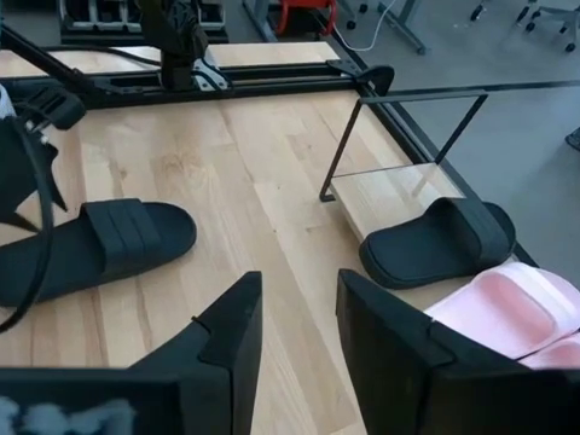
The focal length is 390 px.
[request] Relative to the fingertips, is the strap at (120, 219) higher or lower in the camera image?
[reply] higher
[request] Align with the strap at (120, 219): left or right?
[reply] left
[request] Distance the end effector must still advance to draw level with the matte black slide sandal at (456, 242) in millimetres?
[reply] 343
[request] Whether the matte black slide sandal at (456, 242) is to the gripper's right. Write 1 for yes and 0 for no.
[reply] 1
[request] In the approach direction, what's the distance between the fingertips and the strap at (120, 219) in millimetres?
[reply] 329
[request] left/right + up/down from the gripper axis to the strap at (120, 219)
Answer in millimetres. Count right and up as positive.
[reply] -175, -103
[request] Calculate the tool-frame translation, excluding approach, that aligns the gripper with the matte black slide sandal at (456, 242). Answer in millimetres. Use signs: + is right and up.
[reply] 230, -138
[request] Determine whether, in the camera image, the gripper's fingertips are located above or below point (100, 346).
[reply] above
